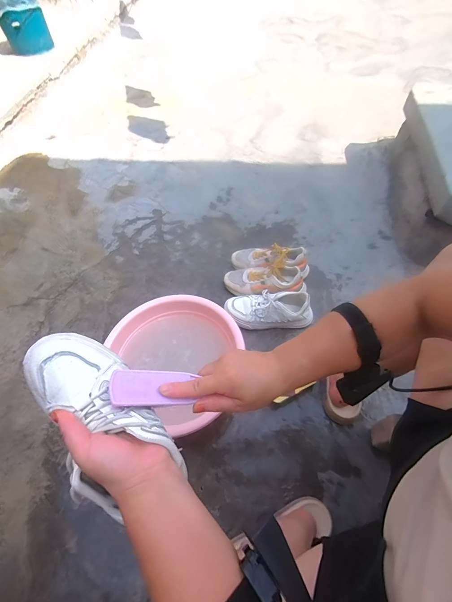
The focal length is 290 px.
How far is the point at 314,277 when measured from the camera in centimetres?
96.9

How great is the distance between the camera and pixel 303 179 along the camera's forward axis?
4.150ft

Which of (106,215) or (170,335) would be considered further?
(106,215)

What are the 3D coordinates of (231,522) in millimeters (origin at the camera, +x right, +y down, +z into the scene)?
(11, 474, 623)

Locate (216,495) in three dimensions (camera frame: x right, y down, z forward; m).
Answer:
(-0.021, 0.436, 0.654)

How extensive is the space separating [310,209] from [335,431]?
32.01 inches

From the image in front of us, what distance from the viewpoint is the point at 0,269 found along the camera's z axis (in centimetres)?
104.5

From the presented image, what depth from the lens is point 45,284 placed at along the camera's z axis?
100.9 centimetres

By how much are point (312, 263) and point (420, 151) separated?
0.537 metres

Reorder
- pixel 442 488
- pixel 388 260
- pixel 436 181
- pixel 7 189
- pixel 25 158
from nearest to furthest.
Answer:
pixel 442 488 → pixel 436 181 → pixel 388 260 → pixel 7 189 → pixel 25 158

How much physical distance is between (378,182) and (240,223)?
57.2 centimetres

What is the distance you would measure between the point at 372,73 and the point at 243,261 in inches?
75.80

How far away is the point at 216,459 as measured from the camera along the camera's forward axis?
69.8 cm

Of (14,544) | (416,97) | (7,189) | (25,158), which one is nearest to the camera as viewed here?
(14,544)

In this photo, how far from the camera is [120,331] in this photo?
2.520 ft

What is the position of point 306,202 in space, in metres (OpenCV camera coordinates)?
(0.320, -0.394, 1.168)

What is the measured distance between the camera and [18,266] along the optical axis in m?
1.051

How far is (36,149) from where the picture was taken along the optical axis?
1.469 m

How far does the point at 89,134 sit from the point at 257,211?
113.2 centimetres

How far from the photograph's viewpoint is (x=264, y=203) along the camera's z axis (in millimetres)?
1173

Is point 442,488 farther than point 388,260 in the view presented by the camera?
No

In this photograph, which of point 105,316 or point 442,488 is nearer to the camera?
point 442,488
